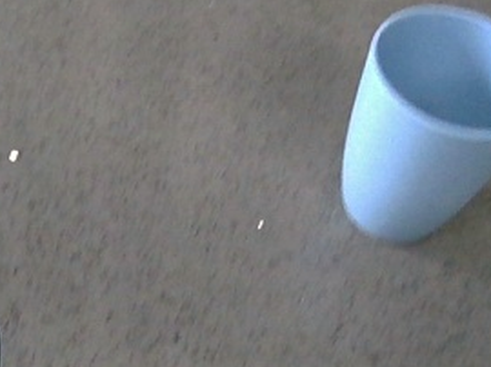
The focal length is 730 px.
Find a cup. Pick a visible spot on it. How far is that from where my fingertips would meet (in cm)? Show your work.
Where the fingertips would meet: at (290, 331), depth ≈ 10.2 cm
Cup: at (451, 93), depth ≈ 36.0 cm
Forward = object depth - fingertip depth = 36.0 - 10.2 = 25.8 cm
Right of the fingertips ≈ 10.3 cm
Down from the fingertips ≈ -6.3 cm
Straight-line distance = √(forward² + right² + down²) = √(25.8² + 10.3² + (-6.3)²) = 28.5 cm
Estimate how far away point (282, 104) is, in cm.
43.7
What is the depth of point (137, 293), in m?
0.349
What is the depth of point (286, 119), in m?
0.430
